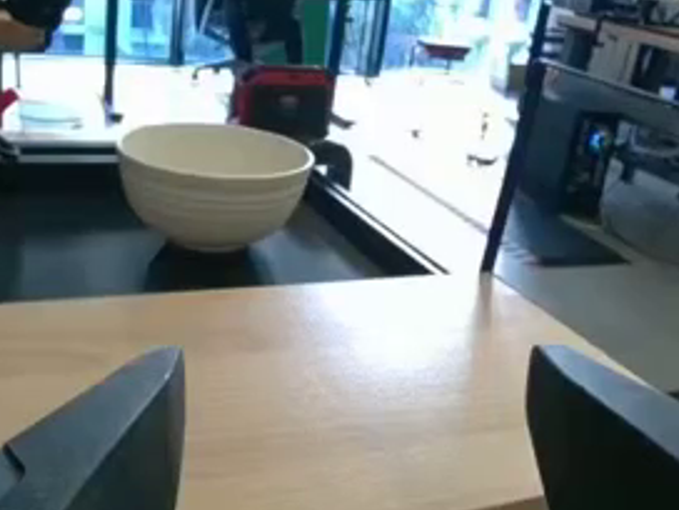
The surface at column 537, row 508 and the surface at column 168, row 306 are twenty centimetres apart.
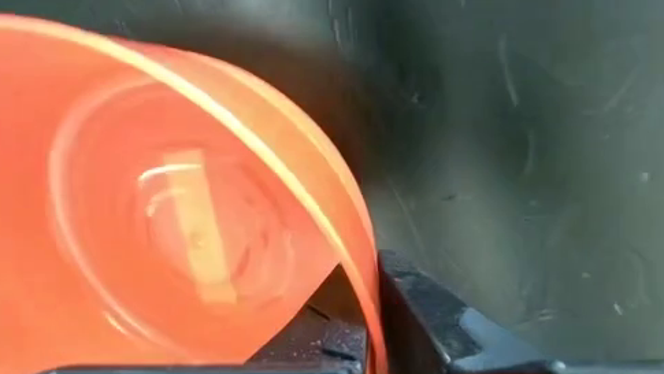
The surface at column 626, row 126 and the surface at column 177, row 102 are thirteen centimetres apart.
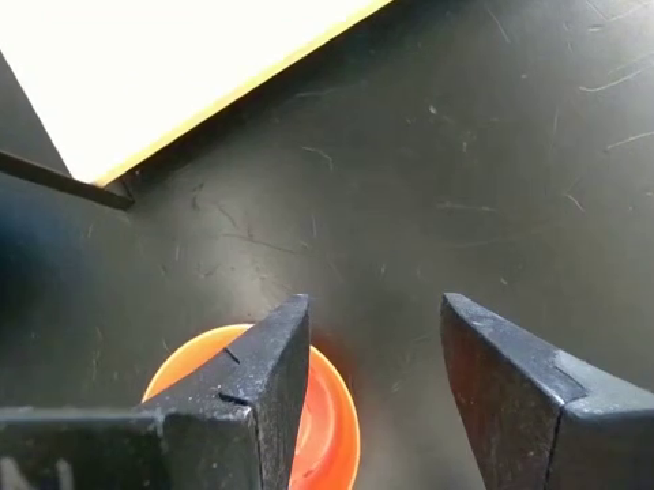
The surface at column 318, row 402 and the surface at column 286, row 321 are twenty centimetres apart.
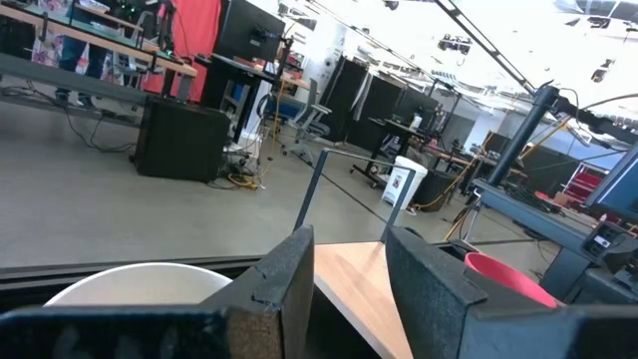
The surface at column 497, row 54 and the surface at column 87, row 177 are five hundred sixty centimetres apart.
